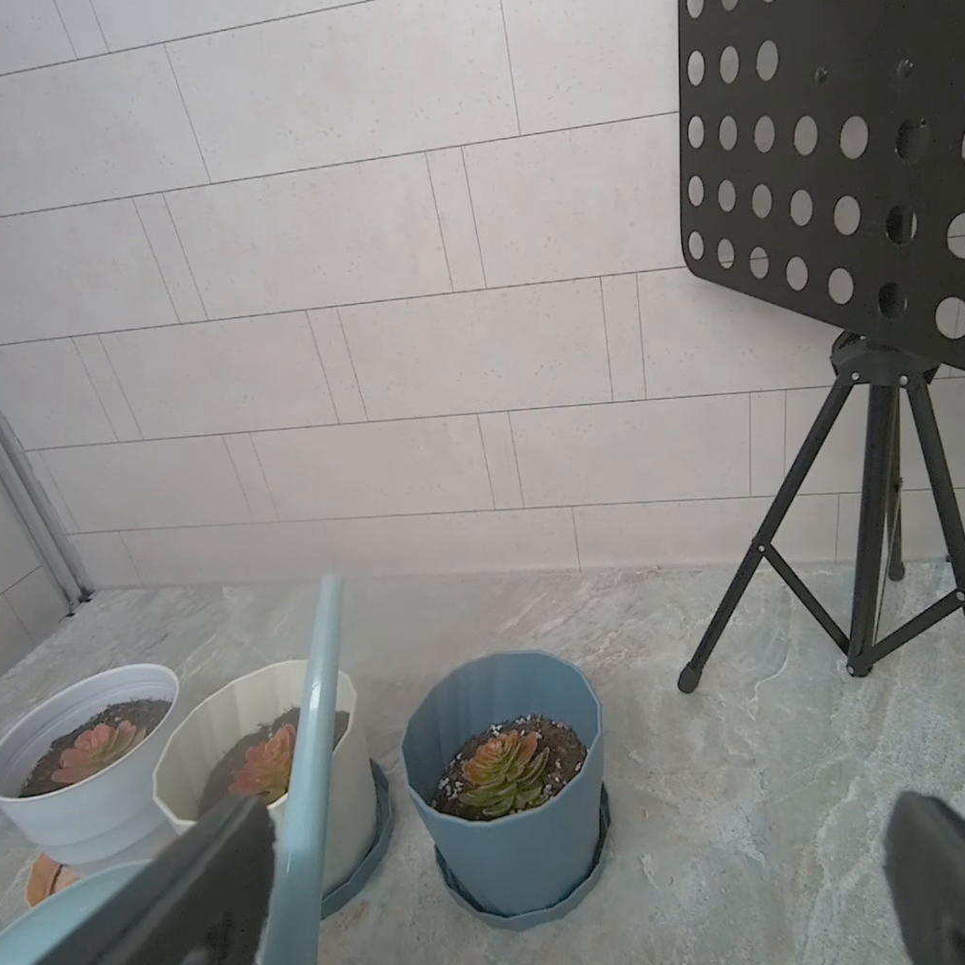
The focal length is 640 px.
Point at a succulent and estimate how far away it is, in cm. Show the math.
Pixel: (503, 771)
Edge pixels: (463, 771), (544, 776)
Size in pixels = √((544 - 463)² + (776 - 771)²) = 81 px
Physical size ≈ 5.8 cm
Depth = focal length · physical size / size in pixels = 640 · 5.8 / 81 = 45.8 cm
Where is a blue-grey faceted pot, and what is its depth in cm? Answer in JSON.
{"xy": [516, 860], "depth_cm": 40.5}
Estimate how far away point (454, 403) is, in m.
0.739
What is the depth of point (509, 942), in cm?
44.2
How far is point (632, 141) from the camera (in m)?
0.607
